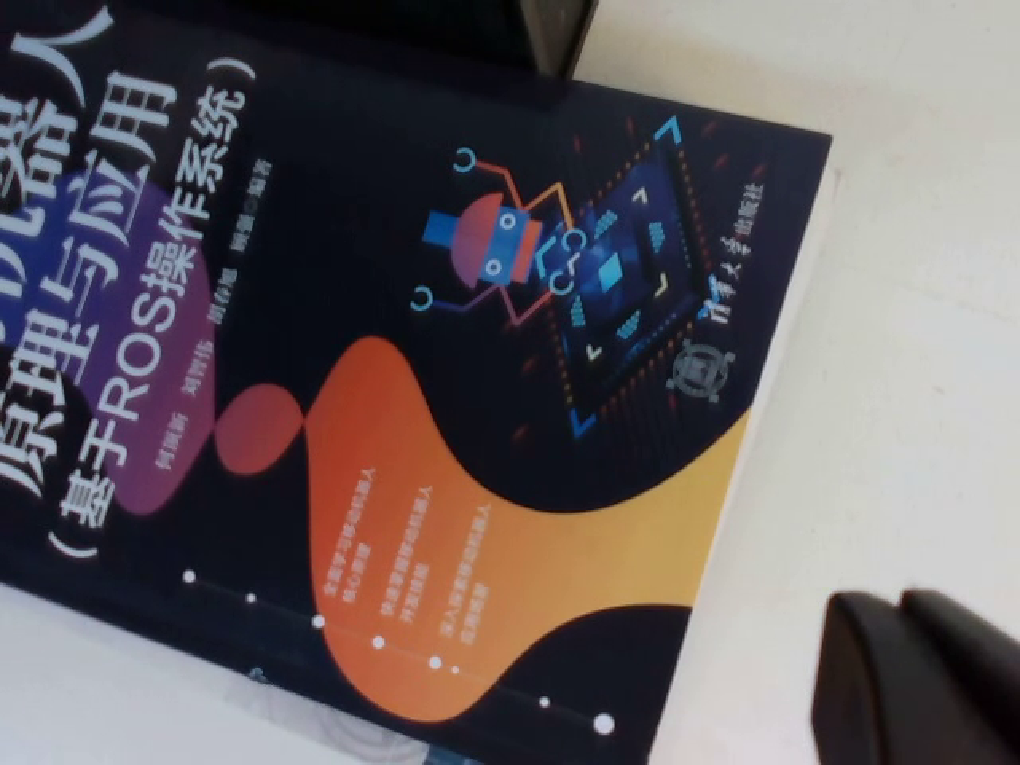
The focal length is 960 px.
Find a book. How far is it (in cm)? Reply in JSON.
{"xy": [388, 335], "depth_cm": 25.5}
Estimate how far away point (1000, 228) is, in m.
0.282
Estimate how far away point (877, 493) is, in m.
0.276
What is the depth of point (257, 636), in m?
0.250
